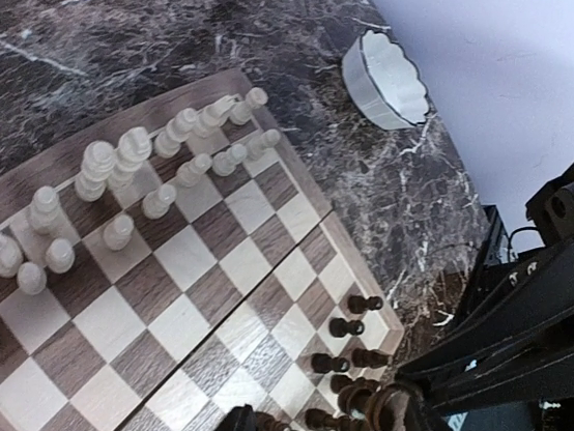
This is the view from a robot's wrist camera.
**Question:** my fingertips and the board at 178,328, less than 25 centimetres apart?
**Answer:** Yes.

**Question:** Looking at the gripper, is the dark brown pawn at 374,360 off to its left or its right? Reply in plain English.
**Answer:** That's right.

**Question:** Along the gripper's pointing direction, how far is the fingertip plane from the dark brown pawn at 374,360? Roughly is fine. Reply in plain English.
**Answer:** 14 centimetres ahead.

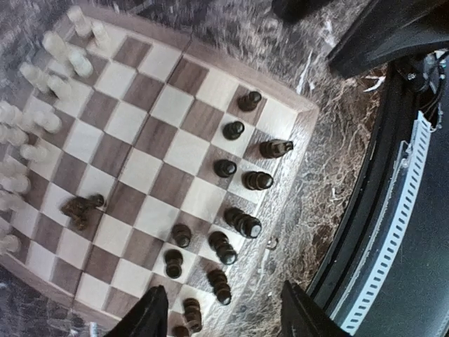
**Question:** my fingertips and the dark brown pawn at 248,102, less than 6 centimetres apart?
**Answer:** No.

